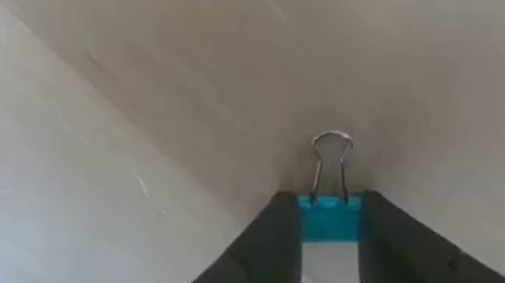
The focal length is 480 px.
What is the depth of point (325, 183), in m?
0.10
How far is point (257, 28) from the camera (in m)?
0.09
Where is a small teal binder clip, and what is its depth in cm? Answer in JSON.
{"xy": [328, 212], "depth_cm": 9.7}
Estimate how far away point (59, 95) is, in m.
0.09
